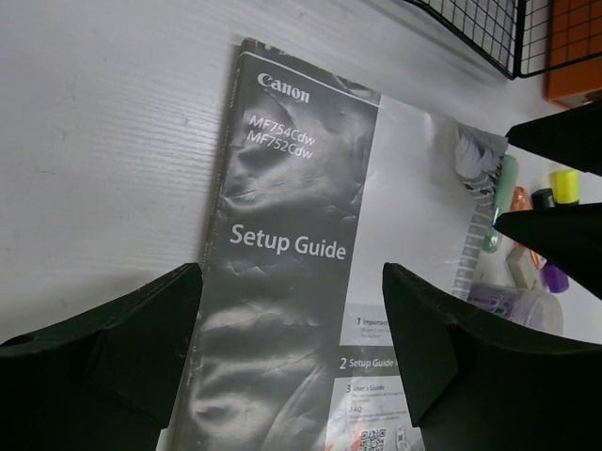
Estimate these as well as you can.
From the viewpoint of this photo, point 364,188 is 9 in away.
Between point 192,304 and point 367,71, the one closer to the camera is point 192,304.
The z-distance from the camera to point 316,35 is 8 in.
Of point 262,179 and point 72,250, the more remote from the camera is point 262,179.
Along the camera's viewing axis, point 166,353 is 4 in out.
